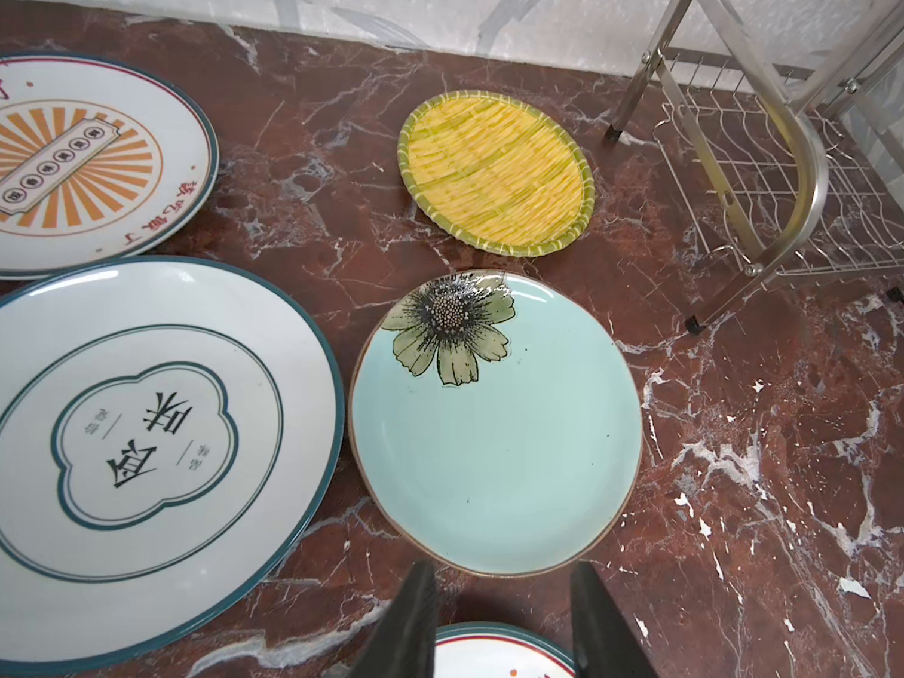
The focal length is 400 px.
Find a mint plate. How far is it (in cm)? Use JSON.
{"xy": [498, 447], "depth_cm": 27.5}
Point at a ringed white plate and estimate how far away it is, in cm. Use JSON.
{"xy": [124, 435], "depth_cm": 22.1}
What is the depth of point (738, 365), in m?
0.371
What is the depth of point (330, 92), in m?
0.368
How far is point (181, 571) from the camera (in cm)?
20.3
